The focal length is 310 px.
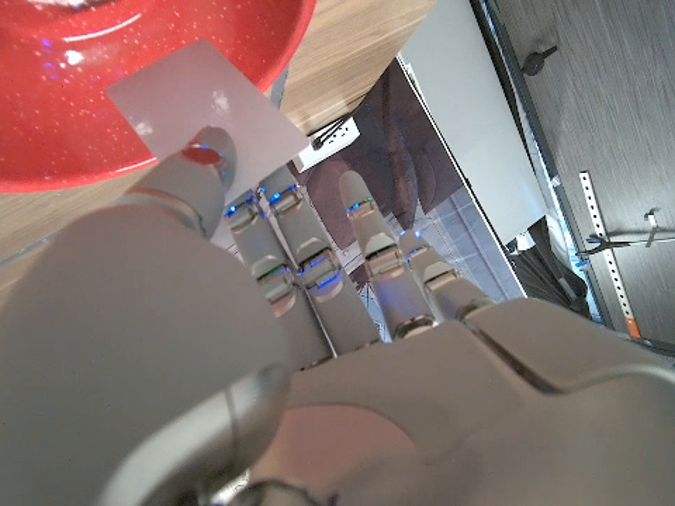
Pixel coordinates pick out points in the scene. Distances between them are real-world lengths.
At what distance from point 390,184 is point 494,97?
1.26m

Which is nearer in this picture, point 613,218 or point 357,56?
point 357,56

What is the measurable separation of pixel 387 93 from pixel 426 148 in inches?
6.08

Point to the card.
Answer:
[201,114]

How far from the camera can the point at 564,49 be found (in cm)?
140.5

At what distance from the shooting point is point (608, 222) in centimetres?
162.4

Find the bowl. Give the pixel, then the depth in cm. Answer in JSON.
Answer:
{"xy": [45, 97], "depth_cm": 15.3}

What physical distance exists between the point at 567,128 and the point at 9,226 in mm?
1968

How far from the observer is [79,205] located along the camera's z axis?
33.0 cm

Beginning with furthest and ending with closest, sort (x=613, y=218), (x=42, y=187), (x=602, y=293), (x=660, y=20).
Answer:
(x=602, y=293) > (x=613, y=218) > (x=660, y=20) > (x=42, y=187)

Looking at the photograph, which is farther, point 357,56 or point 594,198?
point 594,198

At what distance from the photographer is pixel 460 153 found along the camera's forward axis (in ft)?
5.38

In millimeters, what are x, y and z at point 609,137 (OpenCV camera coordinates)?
(1164, -456, 1428)

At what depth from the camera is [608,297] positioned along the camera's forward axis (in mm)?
1828

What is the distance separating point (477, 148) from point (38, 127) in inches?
70.89

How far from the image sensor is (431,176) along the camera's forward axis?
0.80 meters

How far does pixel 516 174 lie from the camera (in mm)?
1772

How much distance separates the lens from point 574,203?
172.7 centimetres

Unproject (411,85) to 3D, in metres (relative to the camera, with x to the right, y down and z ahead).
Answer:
(0.172, -0.365, 0.764)
